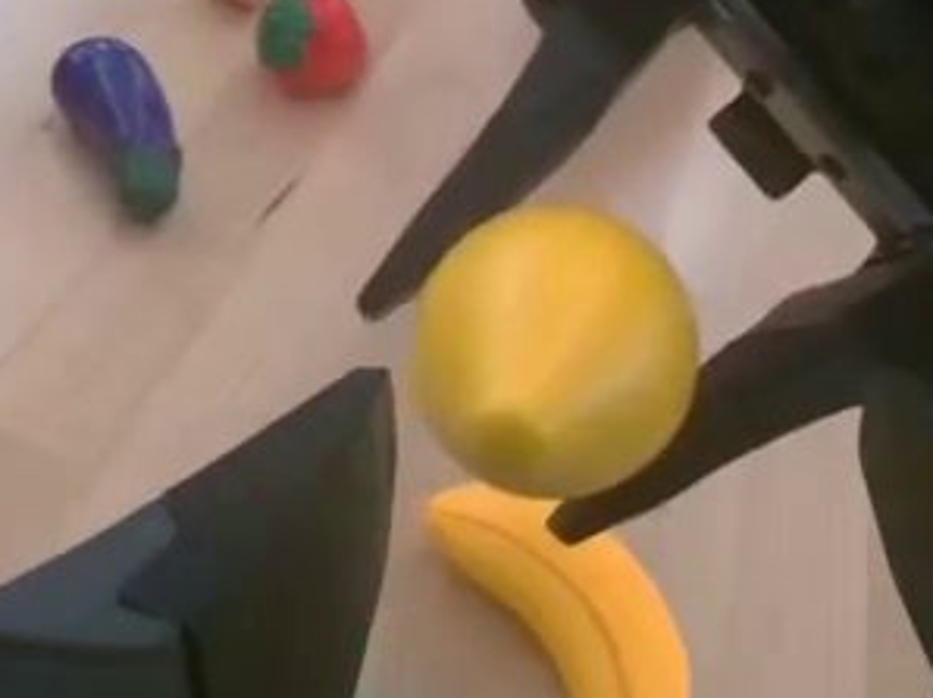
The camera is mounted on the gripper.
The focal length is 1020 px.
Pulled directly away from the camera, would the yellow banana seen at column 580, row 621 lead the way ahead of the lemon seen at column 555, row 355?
yes
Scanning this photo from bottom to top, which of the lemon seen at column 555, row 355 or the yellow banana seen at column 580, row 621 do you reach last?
the lemon
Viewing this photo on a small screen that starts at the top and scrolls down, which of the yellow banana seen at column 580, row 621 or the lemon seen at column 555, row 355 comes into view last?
the yellow banana
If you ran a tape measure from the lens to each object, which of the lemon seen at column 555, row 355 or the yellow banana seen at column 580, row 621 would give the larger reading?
the yellow banana
